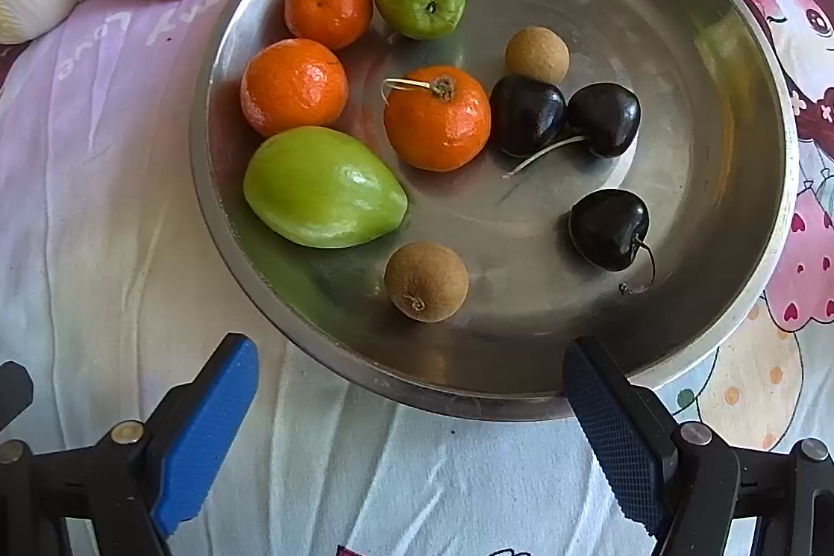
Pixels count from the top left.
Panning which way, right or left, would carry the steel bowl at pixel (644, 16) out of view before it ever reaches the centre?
Left.

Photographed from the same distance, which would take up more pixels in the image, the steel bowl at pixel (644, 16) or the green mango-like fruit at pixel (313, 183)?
The steel bowl.

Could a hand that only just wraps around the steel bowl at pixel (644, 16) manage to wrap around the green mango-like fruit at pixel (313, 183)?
Yes.

